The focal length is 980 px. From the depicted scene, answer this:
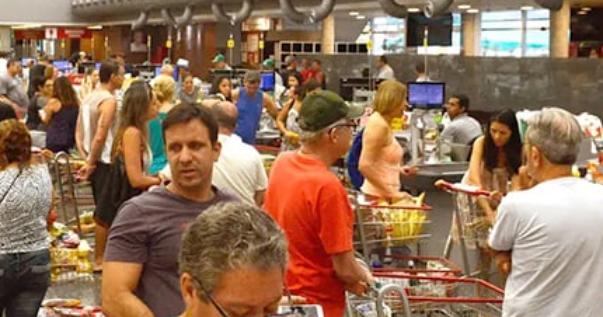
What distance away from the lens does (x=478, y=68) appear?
19.2 m

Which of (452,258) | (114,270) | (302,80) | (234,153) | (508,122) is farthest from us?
(302,80)

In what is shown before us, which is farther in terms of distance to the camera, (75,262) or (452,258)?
(452,258)

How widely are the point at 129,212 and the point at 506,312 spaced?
1.46 m

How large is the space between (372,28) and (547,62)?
1440 centimetres

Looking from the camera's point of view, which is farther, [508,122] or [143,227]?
[508,122]

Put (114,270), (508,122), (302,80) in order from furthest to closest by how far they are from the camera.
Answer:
(302,80) > (508,122) > (114,270)

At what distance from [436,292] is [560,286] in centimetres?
178

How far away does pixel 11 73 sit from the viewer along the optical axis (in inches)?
601

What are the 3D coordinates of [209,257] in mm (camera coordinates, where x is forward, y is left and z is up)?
(1781, 168, -181)

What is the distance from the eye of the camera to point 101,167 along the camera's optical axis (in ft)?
25.1

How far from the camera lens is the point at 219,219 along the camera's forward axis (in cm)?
184

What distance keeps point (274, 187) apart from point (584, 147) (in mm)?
5098

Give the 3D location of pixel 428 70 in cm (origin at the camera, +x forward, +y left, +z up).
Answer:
(2034, -262, 182)

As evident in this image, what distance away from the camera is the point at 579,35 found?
26.3m

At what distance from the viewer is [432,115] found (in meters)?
14.0

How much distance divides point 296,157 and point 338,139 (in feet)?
0.59

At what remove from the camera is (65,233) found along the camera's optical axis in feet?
21.9

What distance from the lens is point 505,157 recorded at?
6324 mm

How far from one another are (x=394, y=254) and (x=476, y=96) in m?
13.7

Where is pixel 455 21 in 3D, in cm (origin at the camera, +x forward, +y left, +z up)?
(2841, -443, 395)

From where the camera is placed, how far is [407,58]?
69.1 ft

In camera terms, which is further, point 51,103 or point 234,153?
point 51,103
